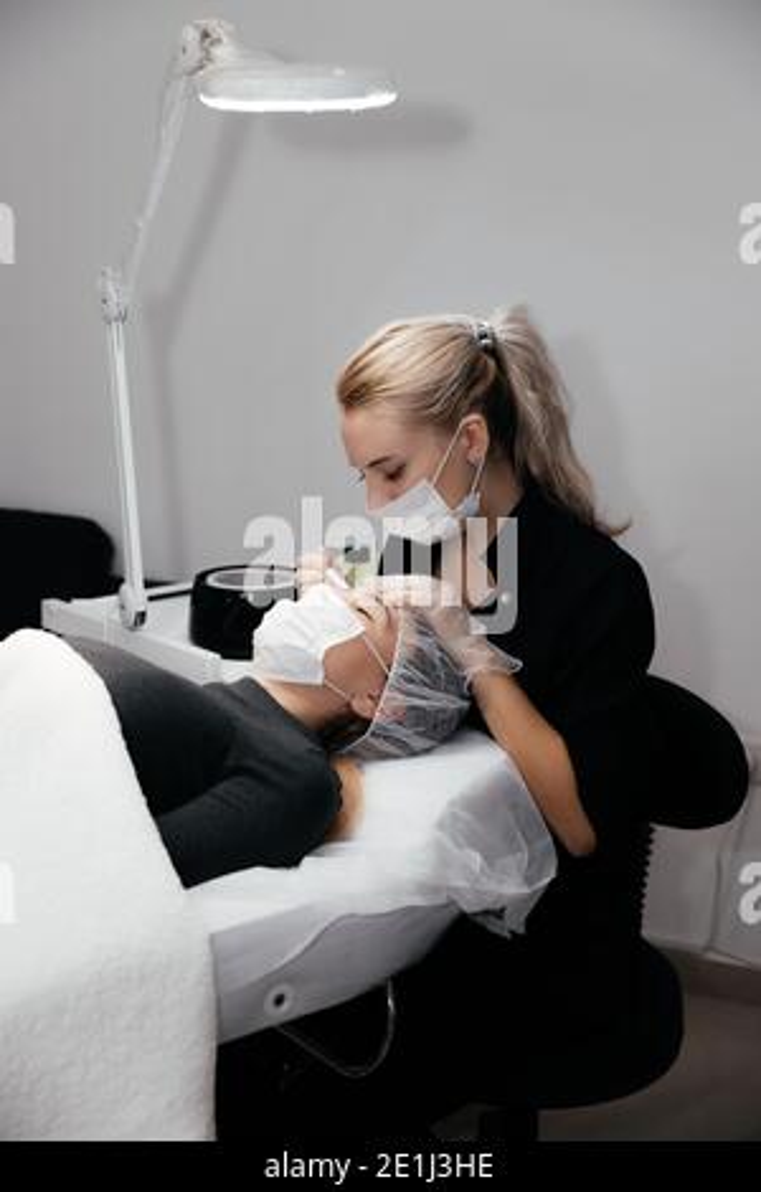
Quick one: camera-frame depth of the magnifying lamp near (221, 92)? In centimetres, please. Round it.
234 cm or so.

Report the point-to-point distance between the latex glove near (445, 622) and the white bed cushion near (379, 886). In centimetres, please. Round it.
Somewhere around 37 cm.

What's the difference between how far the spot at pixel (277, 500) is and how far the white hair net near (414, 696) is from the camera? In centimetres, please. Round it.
74 cm, approximately.

